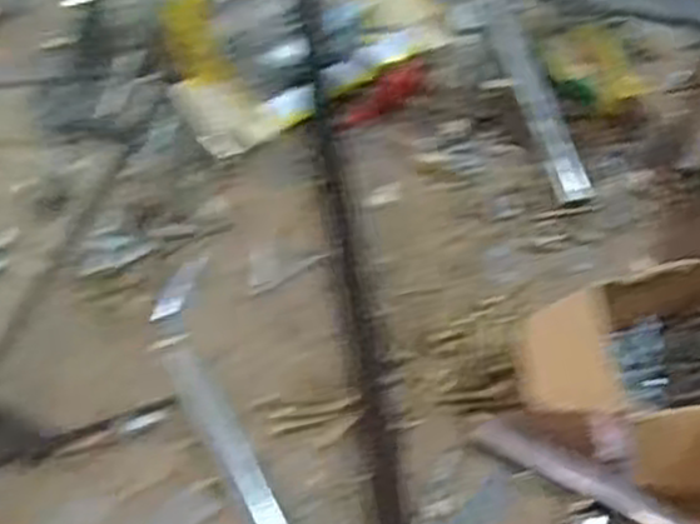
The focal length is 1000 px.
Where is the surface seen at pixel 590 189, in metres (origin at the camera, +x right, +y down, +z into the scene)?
(0.169, -0.051, 0.688)

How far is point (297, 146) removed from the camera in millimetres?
722

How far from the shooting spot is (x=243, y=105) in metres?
0.743

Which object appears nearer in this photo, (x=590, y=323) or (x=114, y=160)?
(x=590, y=323)

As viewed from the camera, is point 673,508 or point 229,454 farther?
point 229,454

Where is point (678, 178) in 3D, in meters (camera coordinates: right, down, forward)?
(0.230, -0.060, 0.682)

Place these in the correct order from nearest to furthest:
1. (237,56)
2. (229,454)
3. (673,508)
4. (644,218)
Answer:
(673,508) < (229,454) < (644,218) < (237,56)

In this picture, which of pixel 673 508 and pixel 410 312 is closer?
pixel 673 508

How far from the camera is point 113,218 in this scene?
712mm

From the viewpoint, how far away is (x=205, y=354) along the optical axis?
2.112 feet

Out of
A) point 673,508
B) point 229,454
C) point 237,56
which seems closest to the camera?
point 673,508

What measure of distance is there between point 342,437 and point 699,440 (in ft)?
0.700

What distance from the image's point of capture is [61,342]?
0.674m

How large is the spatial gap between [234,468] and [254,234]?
0.166 m

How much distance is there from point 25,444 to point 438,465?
0.814 feet

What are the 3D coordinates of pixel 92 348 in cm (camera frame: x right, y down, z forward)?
(-16.3, 5.6, 67.0)

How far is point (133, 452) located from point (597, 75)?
41.7 cm

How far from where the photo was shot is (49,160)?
2.457 feet

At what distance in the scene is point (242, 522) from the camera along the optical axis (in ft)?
1.941

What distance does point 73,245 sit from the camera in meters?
0.709

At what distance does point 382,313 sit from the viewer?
65.0 centimetres

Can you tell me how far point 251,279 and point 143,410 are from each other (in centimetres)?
10.7

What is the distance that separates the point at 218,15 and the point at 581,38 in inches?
10.83
